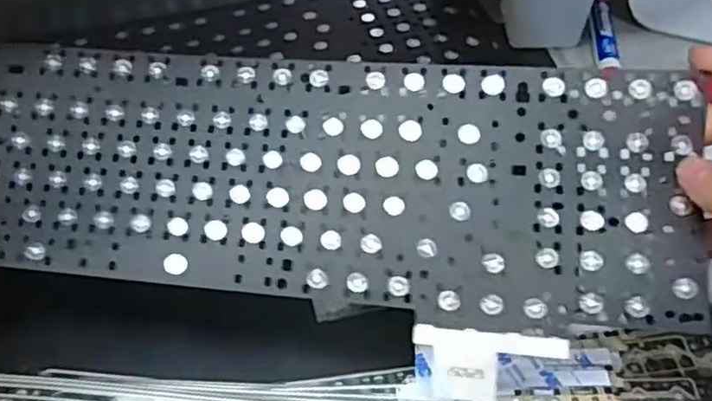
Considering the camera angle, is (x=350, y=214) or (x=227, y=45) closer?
(x=350, y=214)

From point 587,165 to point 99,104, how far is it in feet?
0.81

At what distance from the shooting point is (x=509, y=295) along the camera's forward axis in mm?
305

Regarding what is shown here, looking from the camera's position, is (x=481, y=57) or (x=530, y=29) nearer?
(x=481, y=57)

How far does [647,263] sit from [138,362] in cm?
26.2

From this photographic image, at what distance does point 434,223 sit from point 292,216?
68 millimetres

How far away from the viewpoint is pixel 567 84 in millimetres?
325

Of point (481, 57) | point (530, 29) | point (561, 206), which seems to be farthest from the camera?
point (530, 29)

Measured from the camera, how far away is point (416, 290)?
1.012ft

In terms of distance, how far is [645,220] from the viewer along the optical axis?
0.31 meters

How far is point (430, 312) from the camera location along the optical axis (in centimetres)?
30.5

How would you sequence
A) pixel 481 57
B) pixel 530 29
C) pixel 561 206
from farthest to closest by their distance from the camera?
pixel 530 29 > pixel 481 57 > pixel 561 206

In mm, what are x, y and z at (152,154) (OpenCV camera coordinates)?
(-104, -23, 332)

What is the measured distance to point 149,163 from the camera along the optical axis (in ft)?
1.09

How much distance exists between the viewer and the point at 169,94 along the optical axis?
33.9 centimetres

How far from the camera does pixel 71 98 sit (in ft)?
1.12

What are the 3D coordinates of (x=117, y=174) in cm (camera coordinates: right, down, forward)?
(-12.2, -1.3, 33.0)

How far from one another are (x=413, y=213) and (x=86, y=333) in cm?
20.8

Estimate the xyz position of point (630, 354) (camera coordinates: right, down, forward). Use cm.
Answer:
(14.6, 8.2, 36.5)

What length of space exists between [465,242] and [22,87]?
9.53 inches

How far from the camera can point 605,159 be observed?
1.045 ft

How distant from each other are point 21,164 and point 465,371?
0.798 ft
